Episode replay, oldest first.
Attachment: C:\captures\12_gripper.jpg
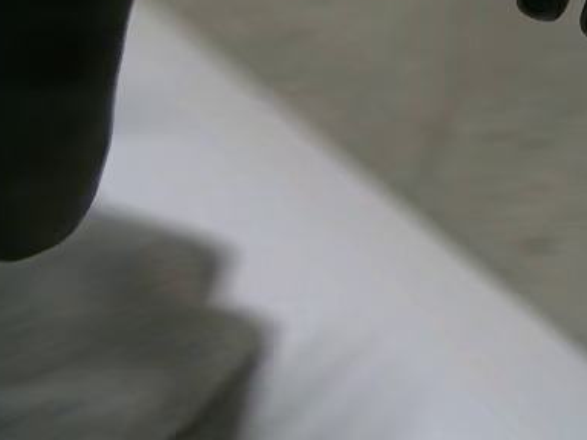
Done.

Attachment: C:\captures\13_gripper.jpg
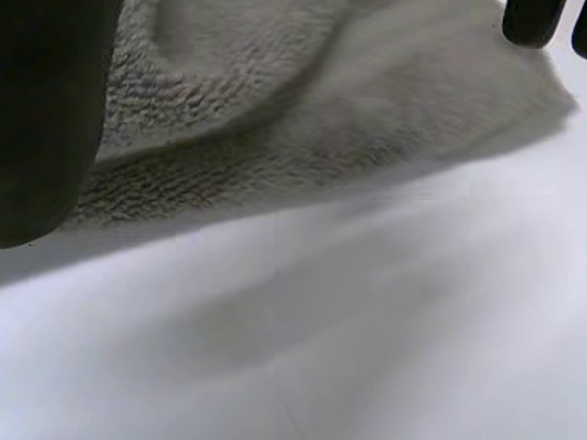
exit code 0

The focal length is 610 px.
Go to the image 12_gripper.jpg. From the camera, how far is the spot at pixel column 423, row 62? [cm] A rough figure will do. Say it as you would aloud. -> seventy-two centimetres
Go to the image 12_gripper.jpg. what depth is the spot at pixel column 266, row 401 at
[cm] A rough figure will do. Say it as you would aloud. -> forty-seven centimetres
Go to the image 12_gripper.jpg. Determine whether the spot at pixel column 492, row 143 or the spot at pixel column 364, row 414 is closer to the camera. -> the spot at pixel column 364, row 414
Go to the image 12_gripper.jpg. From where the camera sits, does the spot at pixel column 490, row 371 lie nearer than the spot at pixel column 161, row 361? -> no
